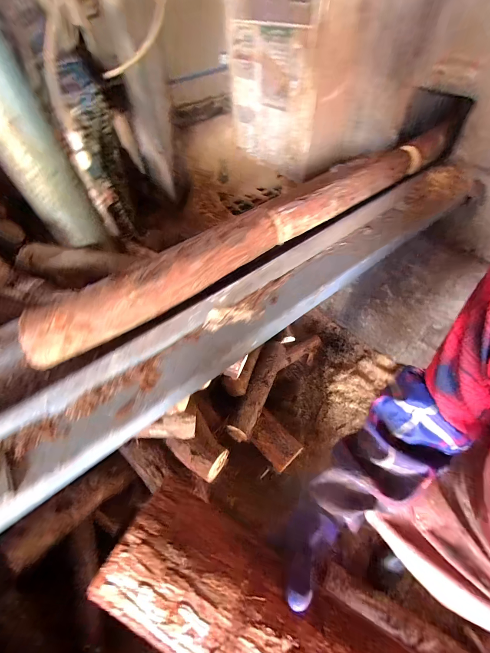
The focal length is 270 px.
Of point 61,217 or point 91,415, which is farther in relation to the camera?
point 61,217

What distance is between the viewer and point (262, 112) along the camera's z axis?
964mm

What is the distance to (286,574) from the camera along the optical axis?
0.978 feet

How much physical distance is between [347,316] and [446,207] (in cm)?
78.7

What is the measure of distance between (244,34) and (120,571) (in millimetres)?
1368

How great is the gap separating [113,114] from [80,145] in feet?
6.274

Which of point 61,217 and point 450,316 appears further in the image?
point 450,316

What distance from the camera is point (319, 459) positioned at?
3.894 feet

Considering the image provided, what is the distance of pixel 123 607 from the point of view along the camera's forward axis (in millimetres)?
246

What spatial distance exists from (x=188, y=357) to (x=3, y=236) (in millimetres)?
2498

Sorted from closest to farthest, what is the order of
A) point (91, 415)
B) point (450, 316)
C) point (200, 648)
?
point (200, 648)
point (91, 415)
point (450, 316)

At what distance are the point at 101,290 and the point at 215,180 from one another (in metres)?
2.480

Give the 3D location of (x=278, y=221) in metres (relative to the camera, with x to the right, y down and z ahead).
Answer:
(0.071, -0.223, 0.574)

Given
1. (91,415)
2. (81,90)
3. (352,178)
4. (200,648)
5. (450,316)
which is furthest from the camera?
(81,90)

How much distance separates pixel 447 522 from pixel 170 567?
520 mm

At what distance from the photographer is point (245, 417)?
106.2cm

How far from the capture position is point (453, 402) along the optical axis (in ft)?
0.931

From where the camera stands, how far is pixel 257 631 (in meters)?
0.247

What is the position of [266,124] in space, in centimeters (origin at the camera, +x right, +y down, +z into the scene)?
(7.5, -72.2, 97.0)

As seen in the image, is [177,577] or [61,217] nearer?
[177,577]

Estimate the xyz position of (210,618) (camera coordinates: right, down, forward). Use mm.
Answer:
(-31, 263, 244)

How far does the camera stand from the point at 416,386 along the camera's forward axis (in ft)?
1.087

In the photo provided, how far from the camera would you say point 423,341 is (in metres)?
1.167
